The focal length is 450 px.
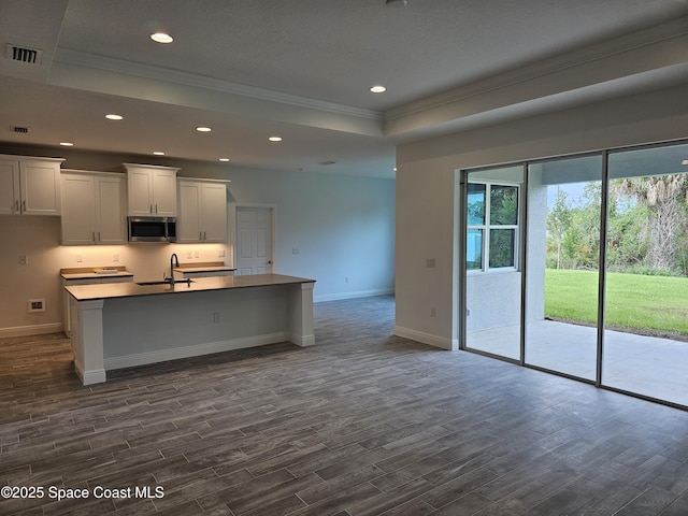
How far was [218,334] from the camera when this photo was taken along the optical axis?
219 inches

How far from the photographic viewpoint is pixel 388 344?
5.93m

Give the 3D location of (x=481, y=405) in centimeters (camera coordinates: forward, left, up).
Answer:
(387, -117, -126)

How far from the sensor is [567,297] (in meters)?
4.68

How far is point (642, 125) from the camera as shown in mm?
3877

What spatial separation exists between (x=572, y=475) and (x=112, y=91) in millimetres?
4563

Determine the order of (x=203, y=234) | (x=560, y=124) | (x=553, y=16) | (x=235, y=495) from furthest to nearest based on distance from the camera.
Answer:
1. (x=203, y=234)
2. (x=560, y=124)
3. (x=553, y=16)
4. (x=235, y=495)

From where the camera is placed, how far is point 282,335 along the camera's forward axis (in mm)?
6062

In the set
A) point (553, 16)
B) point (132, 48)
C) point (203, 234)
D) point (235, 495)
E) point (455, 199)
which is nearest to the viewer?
point (235, 495)

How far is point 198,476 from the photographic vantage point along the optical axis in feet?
9.03

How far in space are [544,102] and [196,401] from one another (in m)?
4.16

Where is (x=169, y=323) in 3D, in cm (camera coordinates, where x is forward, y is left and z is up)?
(520, 201, -75)

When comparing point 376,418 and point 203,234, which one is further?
point 203,234

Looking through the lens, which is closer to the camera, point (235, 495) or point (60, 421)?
point (235, 495)

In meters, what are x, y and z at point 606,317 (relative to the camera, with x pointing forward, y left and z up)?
(4.29, -2.49, -0.57)

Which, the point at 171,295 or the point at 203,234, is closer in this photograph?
the point at 171,295

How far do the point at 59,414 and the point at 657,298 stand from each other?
5.18 metres

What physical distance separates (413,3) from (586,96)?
1.98m

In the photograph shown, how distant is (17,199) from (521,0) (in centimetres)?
638

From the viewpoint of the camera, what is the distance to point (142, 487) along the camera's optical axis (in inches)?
104

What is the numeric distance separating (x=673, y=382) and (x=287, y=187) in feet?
22.7

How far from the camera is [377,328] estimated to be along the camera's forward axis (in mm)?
6910

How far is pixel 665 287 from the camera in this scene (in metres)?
3.96
